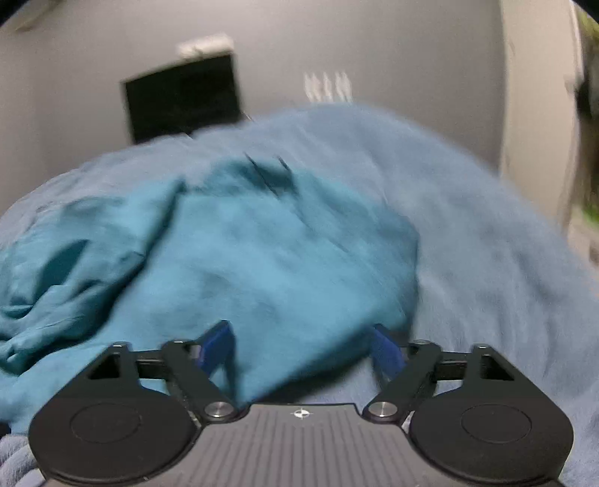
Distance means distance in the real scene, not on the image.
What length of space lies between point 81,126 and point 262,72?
1.42m

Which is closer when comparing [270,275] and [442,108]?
[270,275]

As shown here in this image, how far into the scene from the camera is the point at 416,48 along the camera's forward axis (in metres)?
1.35

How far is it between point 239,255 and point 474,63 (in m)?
2.30

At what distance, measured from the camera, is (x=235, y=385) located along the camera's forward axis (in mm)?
130

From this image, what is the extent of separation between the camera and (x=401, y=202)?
0.34 meters

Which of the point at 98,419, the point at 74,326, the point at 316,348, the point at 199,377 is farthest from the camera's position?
the point at 74,326

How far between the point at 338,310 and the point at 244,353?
59 millimetres

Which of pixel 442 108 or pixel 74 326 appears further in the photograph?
pixel 442 108

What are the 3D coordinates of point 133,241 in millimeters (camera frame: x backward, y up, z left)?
(-238, 20, 163)

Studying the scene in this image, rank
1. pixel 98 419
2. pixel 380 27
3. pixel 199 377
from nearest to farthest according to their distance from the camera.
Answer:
pixel 98 419, pixel 199 377, pixel 380 27

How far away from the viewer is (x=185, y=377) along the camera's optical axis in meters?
0.07

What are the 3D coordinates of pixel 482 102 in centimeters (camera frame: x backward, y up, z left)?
(-154.0, 121.9, -138.5)

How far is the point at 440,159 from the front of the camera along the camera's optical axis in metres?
0.43

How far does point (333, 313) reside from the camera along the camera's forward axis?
15.7 centimetres

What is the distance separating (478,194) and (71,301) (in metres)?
0.49

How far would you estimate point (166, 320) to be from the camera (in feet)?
0.58

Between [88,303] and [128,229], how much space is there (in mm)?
90

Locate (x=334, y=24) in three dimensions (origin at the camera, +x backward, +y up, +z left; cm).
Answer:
(-127.9, 148.9, -21.1)

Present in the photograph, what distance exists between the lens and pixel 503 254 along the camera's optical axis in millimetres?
242

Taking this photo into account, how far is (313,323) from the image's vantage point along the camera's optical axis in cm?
15.5

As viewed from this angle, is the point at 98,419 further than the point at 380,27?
No

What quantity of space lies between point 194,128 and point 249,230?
1.61 metres
